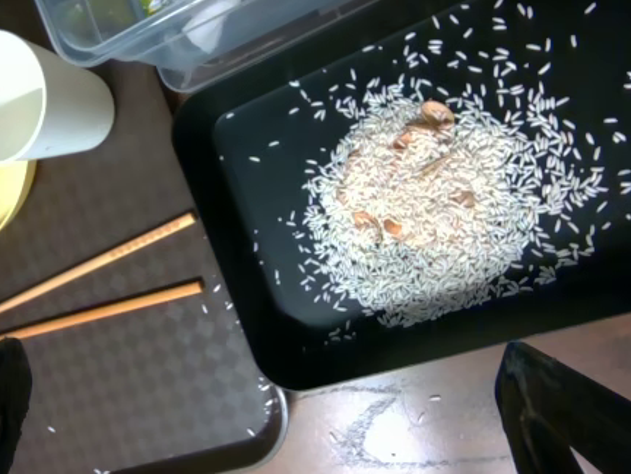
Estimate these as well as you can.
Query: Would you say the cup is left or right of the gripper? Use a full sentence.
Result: To grasp the cup, the jaws have to slide left.
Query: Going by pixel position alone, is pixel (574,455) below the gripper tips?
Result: Yes.
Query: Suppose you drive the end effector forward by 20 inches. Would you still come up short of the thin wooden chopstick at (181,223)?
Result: No
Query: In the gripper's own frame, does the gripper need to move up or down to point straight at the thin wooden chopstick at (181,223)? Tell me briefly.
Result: Move the gripper down.
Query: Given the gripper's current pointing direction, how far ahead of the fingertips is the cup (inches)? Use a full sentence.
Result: Only counting the approach direction, the cup is forward of the fingertip plane by 8.8 inches.
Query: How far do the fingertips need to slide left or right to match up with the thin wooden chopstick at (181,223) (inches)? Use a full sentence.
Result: I need to move sideways to line up with the thin wooden chopstick at (181,223), and the move is 2.1 inches left.
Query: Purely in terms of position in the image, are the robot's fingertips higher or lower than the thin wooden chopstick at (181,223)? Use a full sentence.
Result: In the image, the robot's fingertips appear lower than the thin wooden chopstick at (181,223).
